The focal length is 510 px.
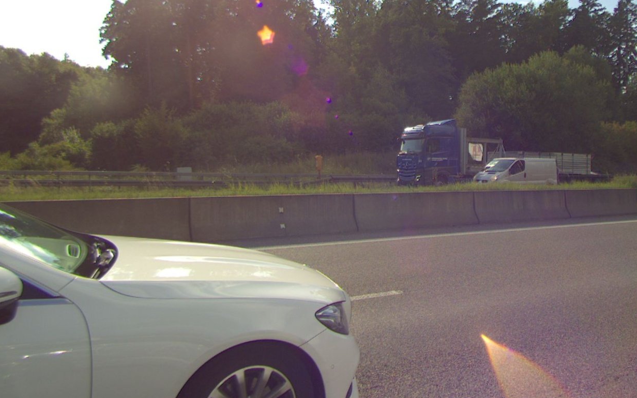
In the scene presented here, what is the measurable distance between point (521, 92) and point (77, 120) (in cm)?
6380

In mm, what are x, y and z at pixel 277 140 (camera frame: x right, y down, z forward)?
(-3393, -4824, 43561)

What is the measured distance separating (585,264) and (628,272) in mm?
660

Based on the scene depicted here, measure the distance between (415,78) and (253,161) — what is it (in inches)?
1632

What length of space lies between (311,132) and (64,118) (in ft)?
159

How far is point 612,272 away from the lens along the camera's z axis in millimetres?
6703

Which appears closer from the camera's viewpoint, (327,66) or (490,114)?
(490,114)

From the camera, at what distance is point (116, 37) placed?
81.0m

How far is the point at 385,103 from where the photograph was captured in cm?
5978

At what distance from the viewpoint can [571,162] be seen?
25.7 meters

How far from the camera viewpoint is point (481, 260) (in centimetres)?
752

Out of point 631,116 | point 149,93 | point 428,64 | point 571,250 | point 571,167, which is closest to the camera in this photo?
point 571,250

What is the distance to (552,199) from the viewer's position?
46.3 ft

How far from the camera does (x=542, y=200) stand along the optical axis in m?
13.9

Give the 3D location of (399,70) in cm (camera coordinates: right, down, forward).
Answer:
(1255, -1913, 7652)

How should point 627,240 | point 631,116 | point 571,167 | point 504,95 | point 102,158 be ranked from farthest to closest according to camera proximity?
point 631,116 > point 102,158 > point 504,95 > point 571,167 > point 627,240

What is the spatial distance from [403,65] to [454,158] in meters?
51.3

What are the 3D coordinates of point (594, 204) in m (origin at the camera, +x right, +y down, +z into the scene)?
(8.41, 0.18, 14.76)

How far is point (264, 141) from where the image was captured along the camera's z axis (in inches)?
1695

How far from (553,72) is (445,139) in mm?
23857

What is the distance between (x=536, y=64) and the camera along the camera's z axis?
47.2 metres

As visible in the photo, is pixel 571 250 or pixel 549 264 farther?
pixel 571 250

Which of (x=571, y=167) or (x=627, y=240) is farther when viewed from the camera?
(x=571, y=167)
